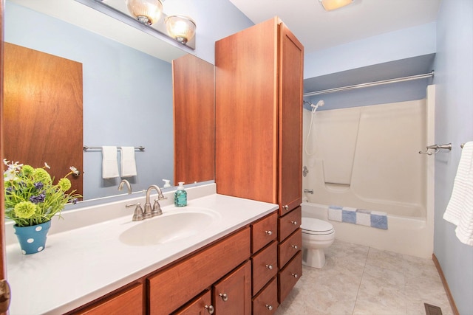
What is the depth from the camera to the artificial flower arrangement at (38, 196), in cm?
69.1
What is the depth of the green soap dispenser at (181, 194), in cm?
128.8
